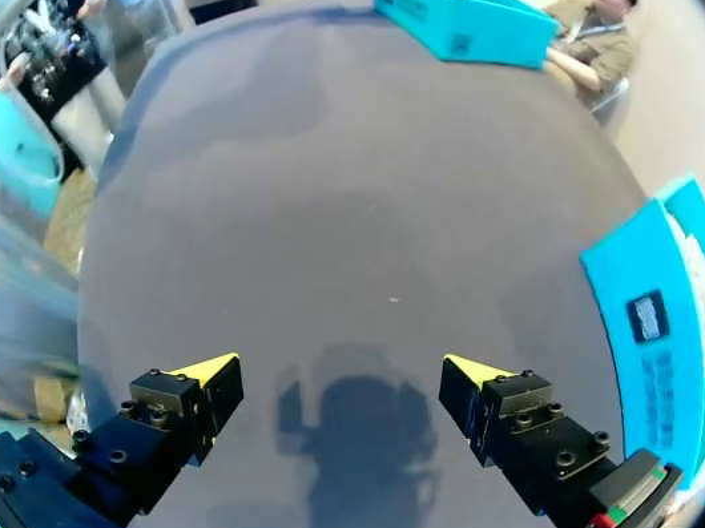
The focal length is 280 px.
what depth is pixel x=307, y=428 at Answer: 20.9cm.
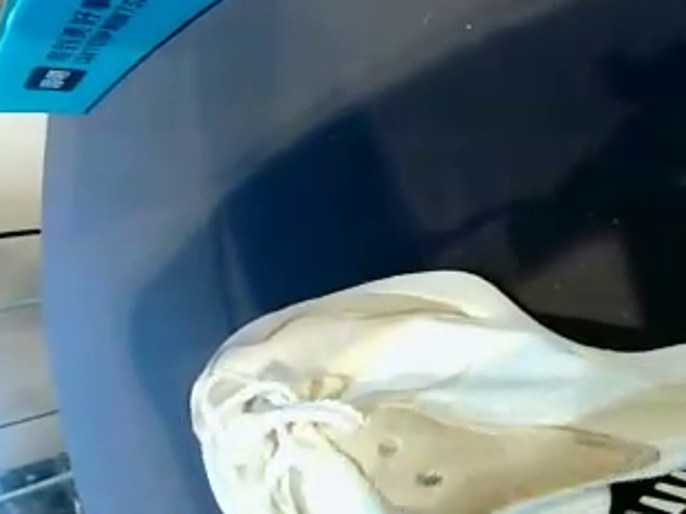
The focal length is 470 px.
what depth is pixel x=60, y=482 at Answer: 154.1cm.
